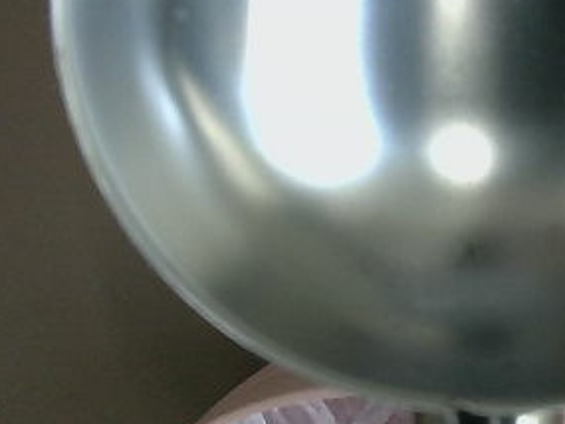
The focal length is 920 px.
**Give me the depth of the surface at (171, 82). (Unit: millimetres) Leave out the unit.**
127

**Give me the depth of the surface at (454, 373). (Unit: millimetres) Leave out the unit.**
106

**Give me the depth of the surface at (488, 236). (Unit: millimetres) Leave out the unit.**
124

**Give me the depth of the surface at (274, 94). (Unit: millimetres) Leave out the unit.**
130

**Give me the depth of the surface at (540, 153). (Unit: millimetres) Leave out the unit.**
126

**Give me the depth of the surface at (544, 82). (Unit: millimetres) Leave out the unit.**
128

